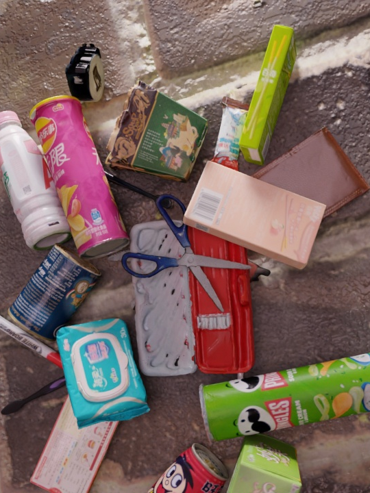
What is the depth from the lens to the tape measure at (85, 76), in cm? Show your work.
Edges: (85, 43), (85, 101)
Physical span across the line of sight ≈ 8.0 cm
Span in pixels = 101 - 43 = 58 px
Focal length ≈ 630 px
Distance = focal length · physical span / span in pixels = 630 · 8.0 / 58 = 86.9 cm
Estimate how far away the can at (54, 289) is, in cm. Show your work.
Edges: (80, 258), (28, 332)
Physical span across the line of sight ≈ 12.1 cm
Span in pixels = √((80 - 28)² + (332 - 258)²) = 90 px
Distance = focal length · physical span / span in pixels = 630 · 12.1 / 90 = 84.7 cm
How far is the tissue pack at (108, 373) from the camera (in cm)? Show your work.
Edges: (91, 321), (113, 421)
Physical span across the line of sight ≈ 13.0 cm
Span in pixels = √((113 - 91)² + (421 - 321)²) = 102 px
Distance = focal length · physical span / span in pixels = 630 · 13.0 / 102 = 80.3 cm
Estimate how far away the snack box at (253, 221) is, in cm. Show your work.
Edges: (194, 190), (316, 237)
Physical span across the line of sight ≈ 15.9 cm
Span in pixels = √((316 - 194)² + (237 - 190)²) = 131 px
Distance = focal length · physical span / span in pixels = 630 · 15.9 / 131 = 76.5 cm
